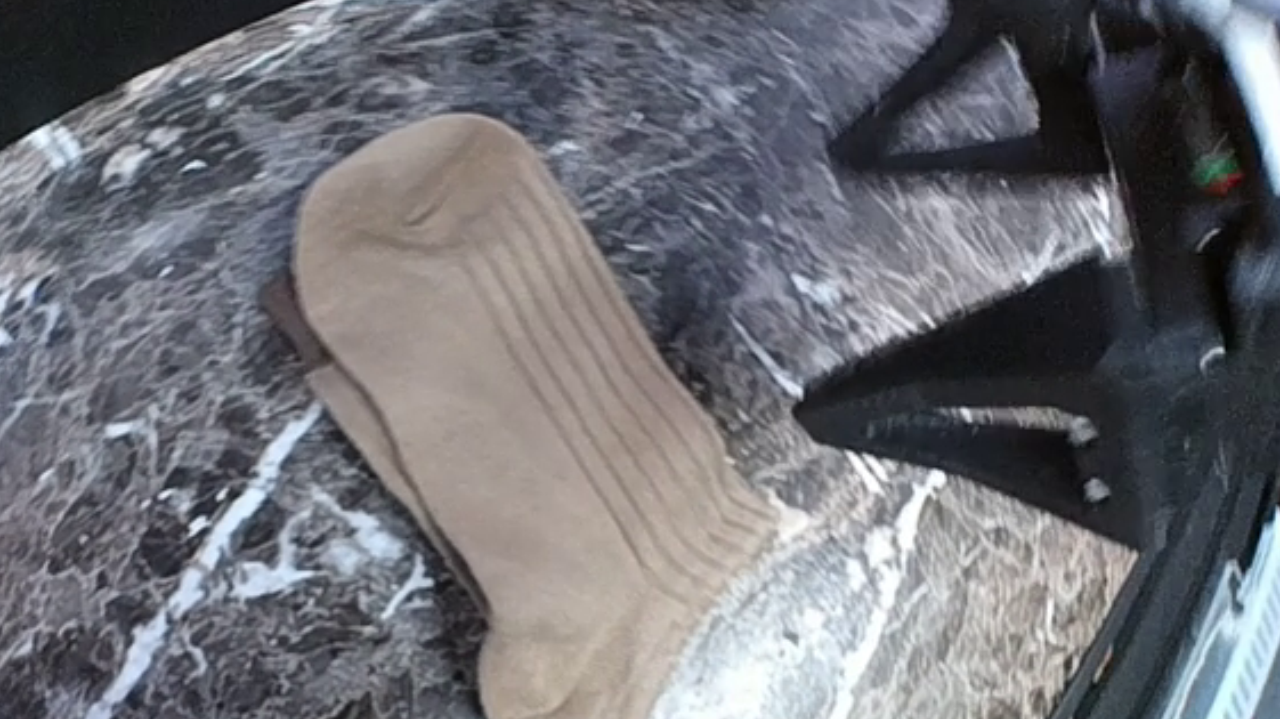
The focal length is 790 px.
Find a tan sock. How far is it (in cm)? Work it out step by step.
Pixel: (539, 432)
Edges: (336, 169), (667, 672)
Size in the image = sqrt((667 - 336)**2 + (672 - 169)**2) = 602 px
Real size ~ 15.3 cm
Depth = focal length * real size / size in the image = 790 * 15.3 / 602 = 20.1 cm
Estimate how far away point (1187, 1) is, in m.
0.09
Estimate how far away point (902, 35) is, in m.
0.30
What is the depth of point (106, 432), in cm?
18.0
